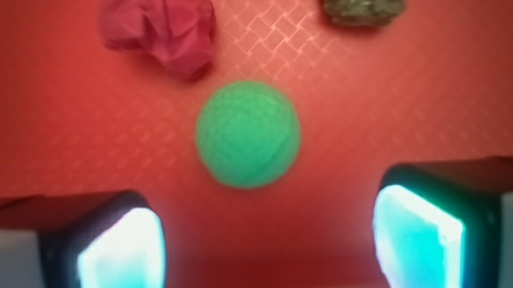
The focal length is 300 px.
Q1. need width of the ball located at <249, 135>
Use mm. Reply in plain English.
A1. My estimate is 37 millimeters.

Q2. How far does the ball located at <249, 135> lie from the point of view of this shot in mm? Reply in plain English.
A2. About 98 millimeters from the camera.

